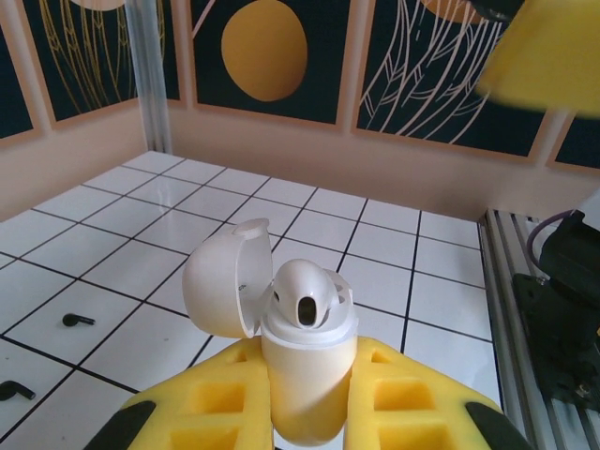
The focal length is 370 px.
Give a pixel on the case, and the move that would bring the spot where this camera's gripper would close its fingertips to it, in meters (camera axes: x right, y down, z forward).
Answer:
(303, 394), offset (0.000, -0.002, -0.022)

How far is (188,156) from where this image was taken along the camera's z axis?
87.2 cm

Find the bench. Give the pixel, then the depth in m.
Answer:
[441, 300], 0.480 m

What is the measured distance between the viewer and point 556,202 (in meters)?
0.67

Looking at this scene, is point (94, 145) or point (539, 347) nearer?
point (539, 347)

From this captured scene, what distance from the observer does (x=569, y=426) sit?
13.52 inches

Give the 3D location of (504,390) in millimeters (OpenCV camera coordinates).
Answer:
(208, 164, 369)

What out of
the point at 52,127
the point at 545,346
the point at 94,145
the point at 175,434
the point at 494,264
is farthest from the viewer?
the point at 94,145

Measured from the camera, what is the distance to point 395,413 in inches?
2.51

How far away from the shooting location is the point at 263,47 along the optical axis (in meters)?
0.70

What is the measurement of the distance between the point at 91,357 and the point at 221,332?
1.210 ft

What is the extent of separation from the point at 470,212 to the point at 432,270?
0.26 metres

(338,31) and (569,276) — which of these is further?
(338,31)

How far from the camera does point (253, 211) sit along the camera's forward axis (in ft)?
2.09

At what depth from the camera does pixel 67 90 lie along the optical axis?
62.8 cm

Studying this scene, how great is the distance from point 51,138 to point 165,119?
10.34 inches

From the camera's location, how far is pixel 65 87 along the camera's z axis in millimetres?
623

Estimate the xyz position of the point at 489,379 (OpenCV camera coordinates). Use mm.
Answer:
(199, 158, 381)

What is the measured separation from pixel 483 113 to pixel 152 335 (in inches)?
24.41
